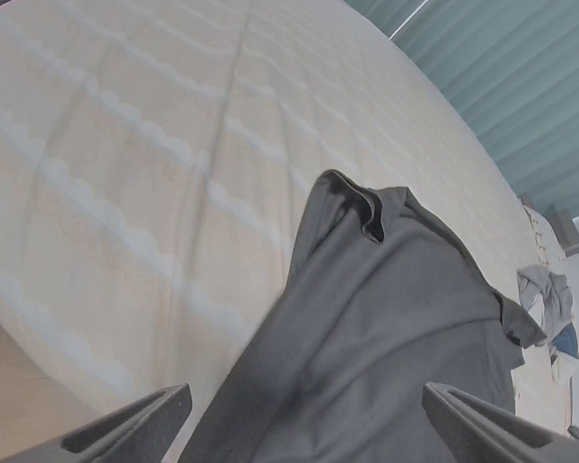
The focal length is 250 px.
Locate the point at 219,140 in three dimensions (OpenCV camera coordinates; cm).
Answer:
(-6.1, -8.0, 21.4)

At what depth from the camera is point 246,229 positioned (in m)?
0.19

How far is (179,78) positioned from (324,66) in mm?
274

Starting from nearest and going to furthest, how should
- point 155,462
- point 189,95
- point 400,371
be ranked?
point 155,462 → point 400,371 → point 189,95

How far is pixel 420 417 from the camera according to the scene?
0.18 metres

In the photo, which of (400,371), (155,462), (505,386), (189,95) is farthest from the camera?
(505,386)

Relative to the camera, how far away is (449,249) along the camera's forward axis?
13.21 inches

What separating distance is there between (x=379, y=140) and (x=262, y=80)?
191 mm

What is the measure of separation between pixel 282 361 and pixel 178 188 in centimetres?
14.1

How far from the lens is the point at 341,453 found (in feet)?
0.45

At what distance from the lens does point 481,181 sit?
660 millimetres

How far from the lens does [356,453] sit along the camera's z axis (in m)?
0.14

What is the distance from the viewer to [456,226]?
0.39 m

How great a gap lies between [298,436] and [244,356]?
6.8cm

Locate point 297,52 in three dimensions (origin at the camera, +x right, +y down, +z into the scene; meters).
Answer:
(0.010, -0.295, 0.373)

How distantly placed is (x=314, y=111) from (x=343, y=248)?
0.625ft

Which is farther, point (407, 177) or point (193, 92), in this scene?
point (407, 177)

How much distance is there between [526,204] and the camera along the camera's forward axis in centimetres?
128.0

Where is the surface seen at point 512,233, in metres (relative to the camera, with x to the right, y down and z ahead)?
(0.748, -0.016, 0.667)

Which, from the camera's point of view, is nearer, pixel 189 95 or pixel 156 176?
pixel 156 176

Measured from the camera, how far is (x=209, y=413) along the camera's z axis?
11.5cm

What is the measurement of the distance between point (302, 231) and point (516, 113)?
1685mm

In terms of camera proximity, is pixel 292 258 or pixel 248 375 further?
pixel 292 258
